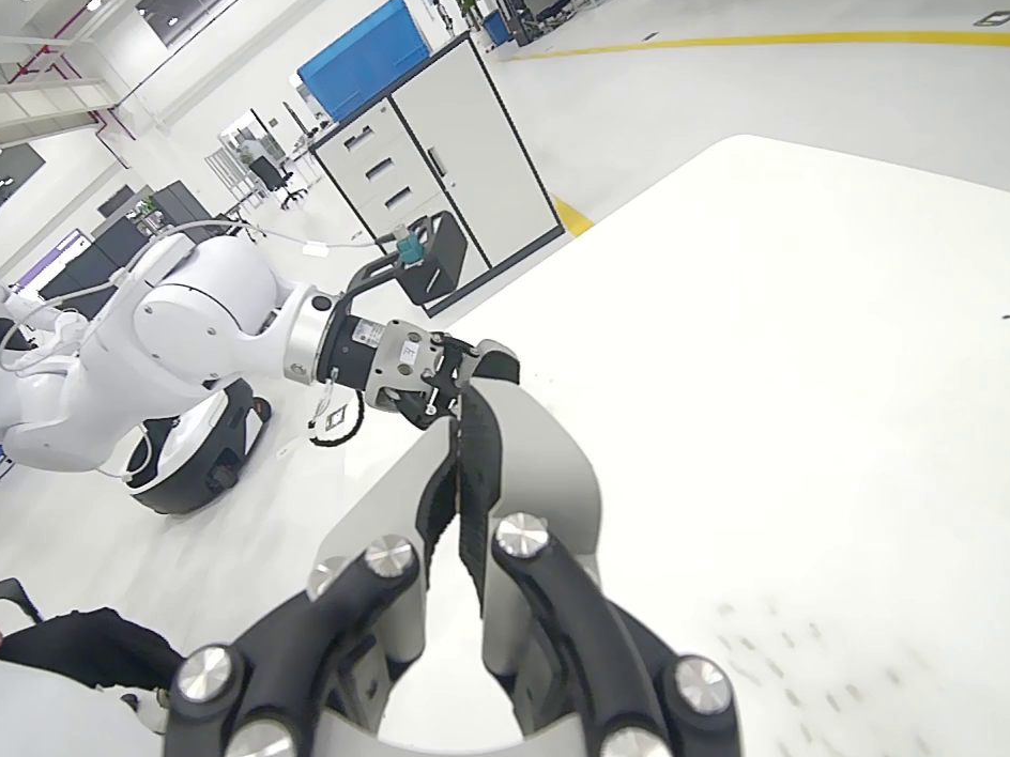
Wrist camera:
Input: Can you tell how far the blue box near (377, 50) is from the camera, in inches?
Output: Approximately 66.3 inches.
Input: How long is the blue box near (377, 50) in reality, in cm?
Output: 41.8 centimetres, roughly.
